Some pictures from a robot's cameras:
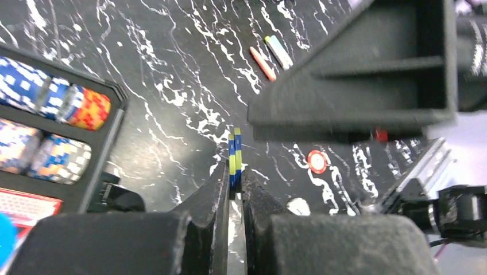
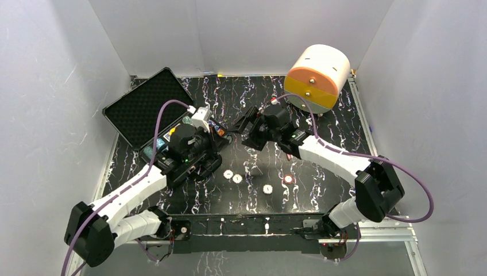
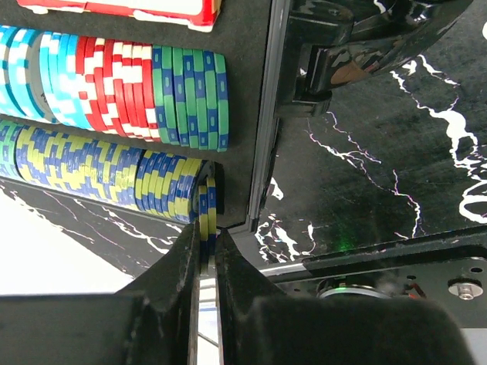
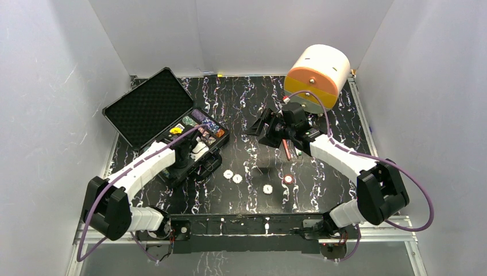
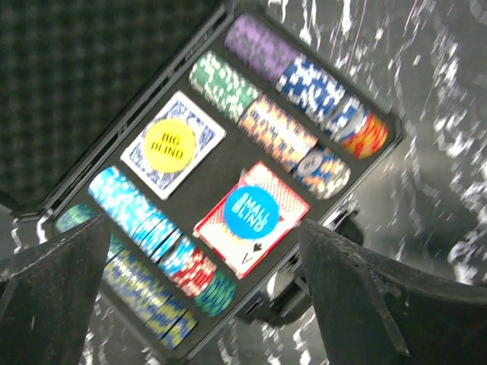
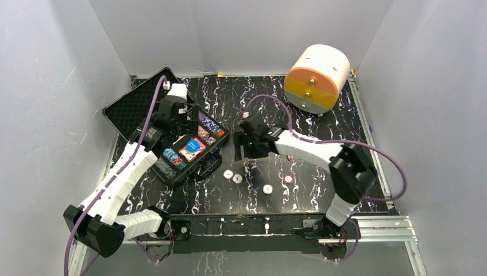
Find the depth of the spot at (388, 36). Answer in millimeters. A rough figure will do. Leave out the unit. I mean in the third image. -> 112
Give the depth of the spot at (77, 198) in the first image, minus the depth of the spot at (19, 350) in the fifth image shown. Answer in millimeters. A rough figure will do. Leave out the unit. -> 137
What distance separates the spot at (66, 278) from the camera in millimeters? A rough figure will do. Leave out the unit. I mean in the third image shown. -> 396
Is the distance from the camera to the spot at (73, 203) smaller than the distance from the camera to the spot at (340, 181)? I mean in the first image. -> Yes.
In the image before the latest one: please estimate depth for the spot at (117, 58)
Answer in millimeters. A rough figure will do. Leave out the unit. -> 322
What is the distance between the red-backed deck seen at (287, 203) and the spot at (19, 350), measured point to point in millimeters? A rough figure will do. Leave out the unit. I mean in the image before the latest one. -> 256
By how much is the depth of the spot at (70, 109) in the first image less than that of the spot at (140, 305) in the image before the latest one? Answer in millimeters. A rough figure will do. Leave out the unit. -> 85
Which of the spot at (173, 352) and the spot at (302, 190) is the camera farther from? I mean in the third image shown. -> spot at (302, 190)
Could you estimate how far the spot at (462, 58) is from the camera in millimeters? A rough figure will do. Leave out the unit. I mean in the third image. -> 143
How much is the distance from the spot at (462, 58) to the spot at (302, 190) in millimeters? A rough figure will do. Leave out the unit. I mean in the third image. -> 110
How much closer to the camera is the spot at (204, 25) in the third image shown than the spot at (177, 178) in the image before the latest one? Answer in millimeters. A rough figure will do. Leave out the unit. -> 227
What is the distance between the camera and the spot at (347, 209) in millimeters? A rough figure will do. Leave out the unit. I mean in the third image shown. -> 227
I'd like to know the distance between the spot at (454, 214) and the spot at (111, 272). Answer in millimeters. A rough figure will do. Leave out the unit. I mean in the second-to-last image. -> 356
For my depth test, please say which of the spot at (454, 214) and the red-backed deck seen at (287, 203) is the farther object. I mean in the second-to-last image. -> spot at (454, 214)
